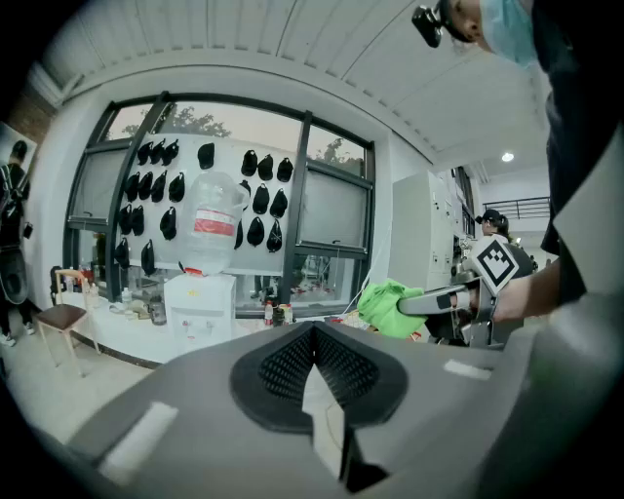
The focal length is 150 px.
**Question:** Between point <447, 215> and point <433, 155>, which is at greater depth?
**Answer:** Point <433, 155> lies farther out.

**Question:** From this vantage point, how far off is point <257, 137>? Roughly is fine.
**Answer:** Around 1.2 m.

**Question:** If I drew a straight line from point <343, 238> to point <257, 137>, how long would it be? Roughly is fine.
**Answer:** I'd say 1.4 m.

